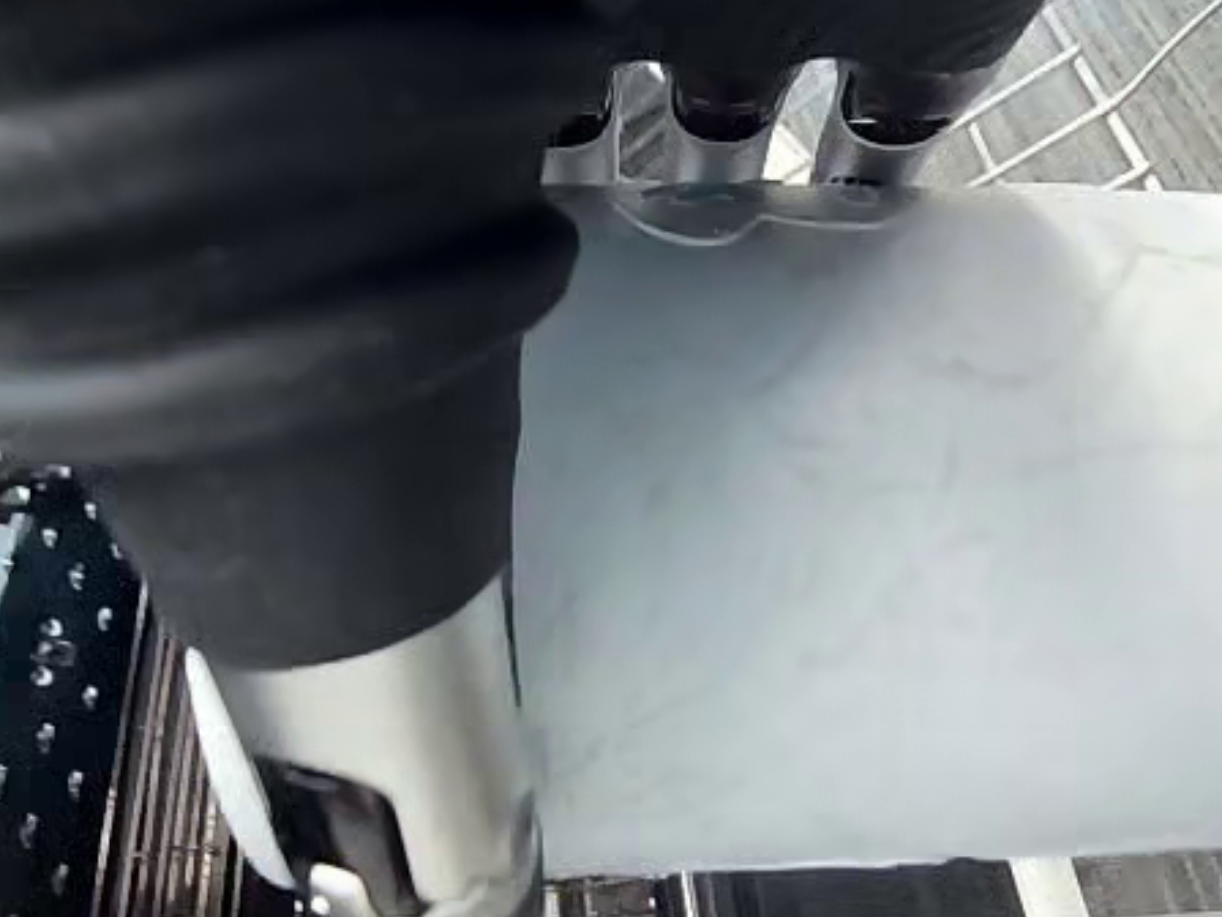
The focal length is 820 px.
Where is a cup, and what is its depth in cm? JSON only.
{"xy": [964, 528], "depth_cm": 8.5}
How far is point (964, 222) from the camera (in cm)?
9.9
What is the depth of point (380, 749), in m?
0.069
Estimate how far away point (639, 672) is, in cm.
8.4
